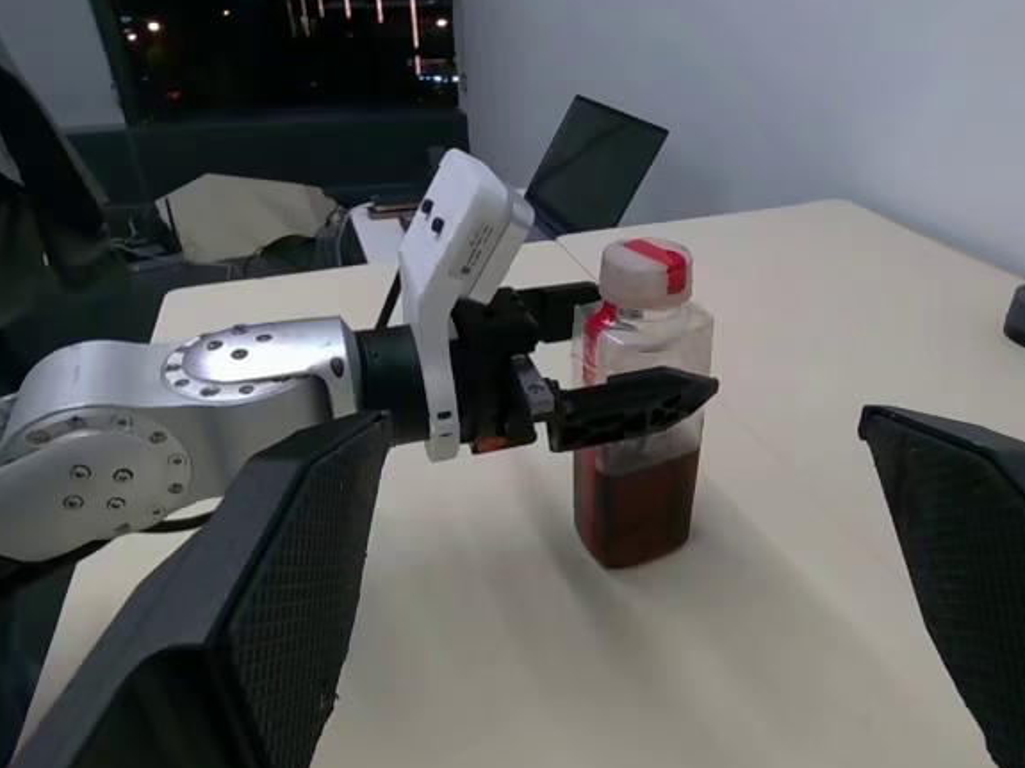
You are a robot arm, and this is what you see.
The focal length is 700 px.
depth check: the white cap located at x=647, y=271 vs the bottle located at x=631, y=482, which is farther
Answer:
bottle
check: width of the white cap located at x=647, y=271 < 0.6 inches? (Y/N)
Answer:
N
